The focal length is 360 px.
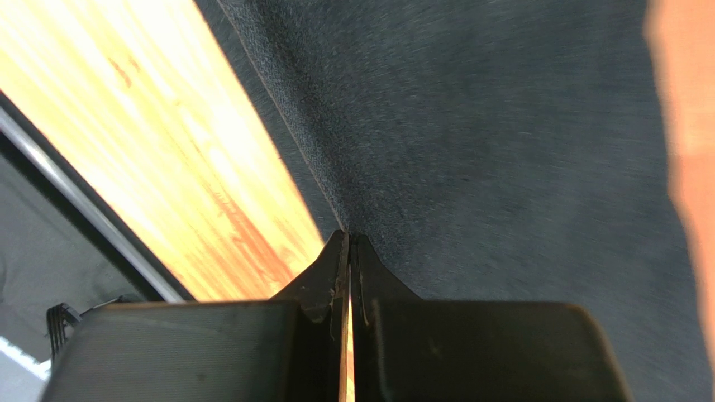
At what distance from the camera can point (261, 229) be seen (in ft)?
0.711

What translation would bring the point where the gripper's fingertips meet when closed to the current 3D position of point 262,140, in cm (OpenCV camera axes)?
(-4.7, -4.8, 4.0)

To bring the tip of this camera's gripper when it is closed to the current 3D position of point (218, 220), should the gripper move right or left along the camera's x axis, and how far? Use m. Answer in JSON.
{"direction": "left", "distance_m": 0.079}

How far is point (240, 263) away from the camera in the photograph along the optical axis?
0.753 ft

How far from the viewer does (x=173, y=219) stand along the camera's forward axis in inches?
8.40

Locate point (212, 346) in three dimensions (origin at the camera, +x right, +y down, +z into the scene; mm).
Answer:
(-12, 13, 32)

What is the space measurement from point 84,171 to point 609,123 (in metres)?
0.283

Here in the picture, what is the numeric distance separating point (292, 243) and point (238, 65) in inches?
4.18

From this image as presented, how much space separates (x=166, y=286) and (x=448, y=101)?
0.213 m

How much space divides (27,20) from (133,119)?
0.187 ft

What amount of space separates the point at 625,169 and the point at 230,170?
21.6cm

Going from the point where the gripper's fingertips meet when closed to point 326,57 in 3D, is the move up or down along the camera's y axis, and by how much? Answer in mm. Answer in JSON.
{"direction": "up", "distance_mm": 82}

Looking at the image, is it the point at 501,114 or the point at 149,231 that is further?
the point at 149,231

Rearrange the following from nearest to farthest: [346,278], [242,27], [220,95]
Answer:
[346,278]
[242,27]
[220,95]

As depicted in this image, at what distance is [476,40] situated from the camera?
0.536 ft

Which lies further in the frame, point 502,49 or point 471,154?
point 471,154

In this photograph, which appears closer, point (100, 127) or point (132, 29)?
point (132, 29)

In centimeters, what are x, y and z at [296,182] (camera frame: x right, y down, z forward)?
(-3.1, -1.0, 19.7)

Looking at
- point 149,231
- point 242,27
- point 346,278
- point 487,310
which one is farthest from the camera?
point 149,231

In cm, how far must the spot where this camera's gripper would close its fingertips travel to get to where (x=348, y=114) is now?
6.5

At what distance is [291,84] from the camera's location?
16.7 cm

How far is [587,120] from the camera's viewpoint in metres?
0.183

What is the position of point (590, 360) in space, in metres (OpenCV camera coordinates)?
(0.021, 0.014, 0.031)

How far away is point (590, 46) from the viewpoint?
0.166 m

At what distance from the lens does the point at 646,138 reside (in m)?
0.187

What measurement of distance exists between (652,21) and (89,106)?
27.1 centimetres

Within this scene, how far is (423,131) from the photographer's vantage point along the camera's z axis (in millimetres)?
181
